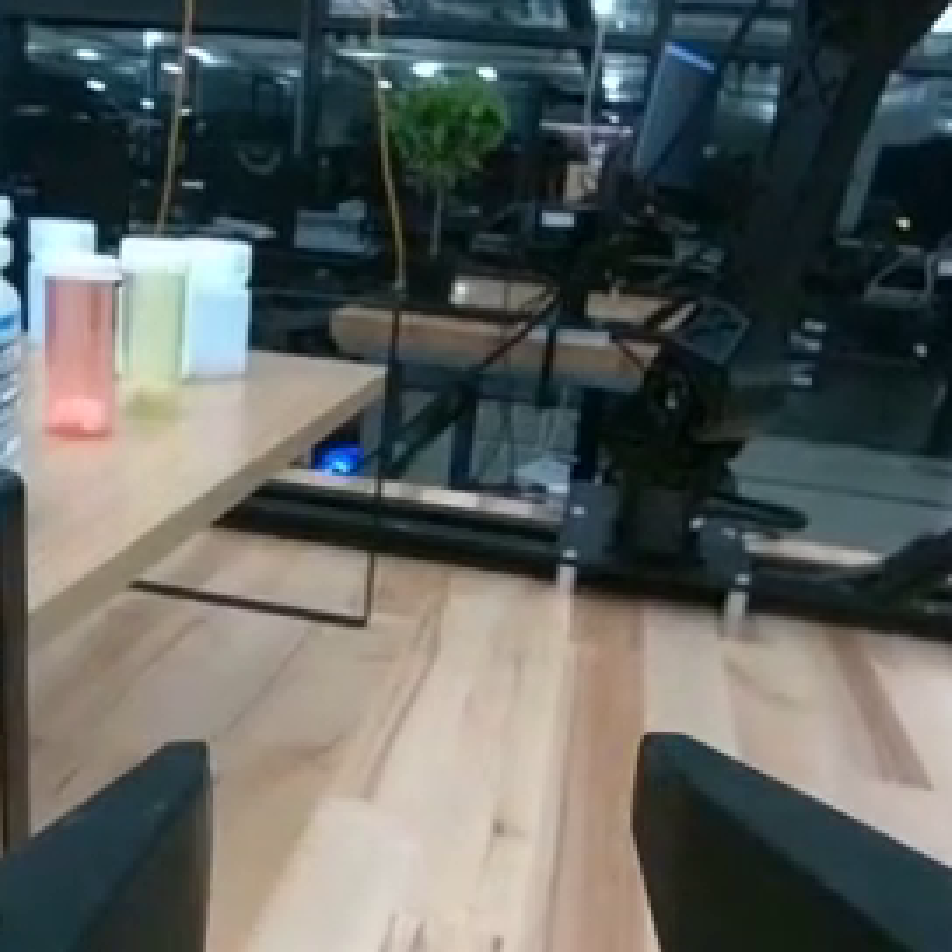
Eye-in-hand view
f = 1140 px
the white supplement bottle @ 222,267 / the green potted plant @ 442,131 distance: 72.4 inches.
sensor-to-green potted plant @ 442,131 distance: 85.4 inches.
